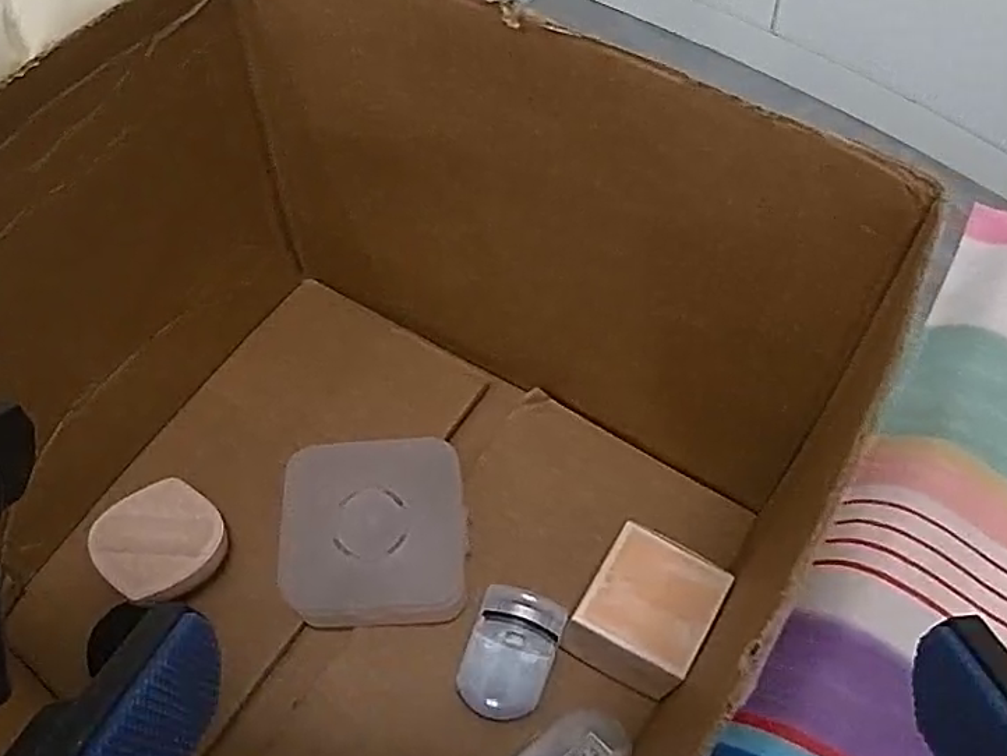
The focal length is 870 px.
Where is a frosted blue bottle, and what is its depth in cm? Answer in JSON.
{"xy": [509, 649], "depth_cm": 34.8}
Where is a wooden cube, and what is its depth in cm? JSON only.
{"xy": [649, 607], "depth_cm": 33.1}
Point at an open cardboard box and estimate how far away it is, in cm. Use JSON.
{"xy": [558, 165], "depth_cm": 30.8}
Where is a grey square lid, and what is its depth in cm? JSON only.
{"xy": [373, 530], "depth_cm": 35.9}
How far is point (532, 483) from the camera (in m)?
0.405
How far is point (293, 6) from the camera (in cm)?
31.5
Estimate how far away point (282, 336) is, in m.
0.452
